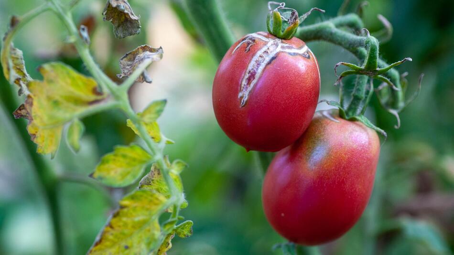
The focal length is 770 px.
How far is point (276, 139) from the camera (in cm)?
38.6
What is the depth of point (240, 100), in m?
0.377
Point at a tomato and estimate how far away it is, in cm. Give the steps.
Position in the image: (321, 180)
Edge pixels: (284, 236), (360, 122)
Size in the image = sqrt((360 - 284)^2 + (236 - 122)^2) = 137 px
Physical size: about 7.4 cm
Distance = focal length * physical size / size in the image = 770 * 7.4 / 137 = 41.6 cm
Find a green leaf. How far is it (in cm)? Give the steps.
Position in the image: (57, 103)
Edge pixels: (32, 139), (77, 72)
Size in the image = sqrt((77 - 32)^2 + (139 - 72)^2) = 81 px
Physical size: about 3.5 cm
Distance = focal length * physical size / size in the image = 770 * 3.5 / 81 = 33.3 cm
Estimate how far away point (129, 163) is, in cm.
34.7
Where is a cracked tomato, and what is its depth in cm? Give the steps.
Position in the image: (266, 91)
Edge pixels: (249, 149), (281, 39)
Size in the image = sqrt((281 - 249)^2 + (149 - 39)^2) = 115 px
Physical size: about 5.7 cm
Distance = focal length * physical size / size in the image = 770 * 5.7 / 115 = 38.2 cm
